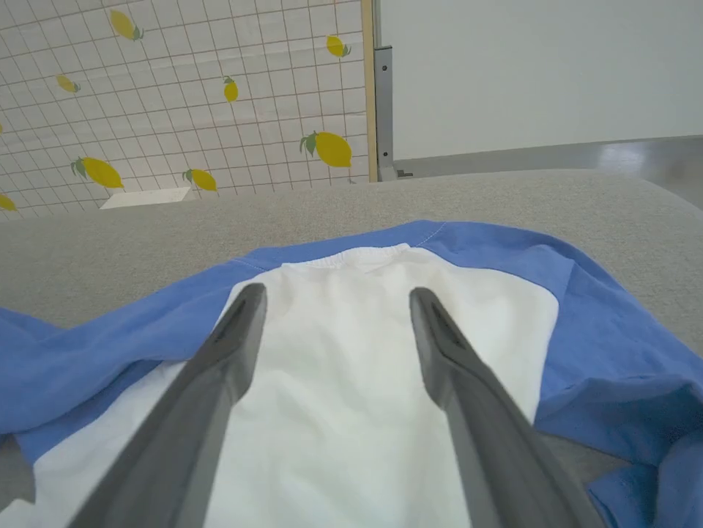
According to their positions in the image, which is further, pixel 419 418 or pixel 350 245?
pixel 350 245

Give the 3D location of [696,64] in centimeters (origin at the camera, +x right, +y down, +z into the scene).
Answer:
(84.8, -49.1, 89.9)

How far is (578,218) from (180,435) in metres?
0.332

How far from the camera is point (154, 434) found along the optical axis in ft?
0.191

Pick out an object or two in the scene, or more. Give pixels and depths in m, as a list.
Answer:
- lemon-print tiled wall (111, 110): 0.750 m
- white panel (573, 66): 0.901 m

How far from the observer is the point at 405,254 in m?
0.242

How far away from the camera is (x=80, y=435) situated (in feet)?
0.532

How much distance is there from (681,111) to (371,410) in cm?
127.4

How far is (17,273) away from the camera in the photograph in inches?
11.36

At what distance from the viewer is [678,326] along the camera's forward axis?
21.6 cm

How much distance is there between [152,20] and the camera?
64.8 centimetres

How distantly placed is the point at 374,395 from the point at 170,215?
288 millimetres

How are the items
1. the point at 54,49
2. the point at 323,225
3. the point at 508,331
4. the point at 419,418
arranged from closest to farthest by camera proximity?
the point at 419,418, the point at 508,331, the point at 323,225, the point at 54,49

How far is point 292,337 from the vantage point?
7.30 inches

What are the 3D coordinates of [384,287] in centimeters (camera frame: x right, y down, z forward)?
(1.9, 1.3, 20.9)

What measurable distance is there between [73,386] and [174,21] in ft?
2.445

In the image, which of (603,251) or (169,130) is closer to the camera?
(603,251)

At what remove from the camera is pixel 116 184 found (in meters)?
0.868
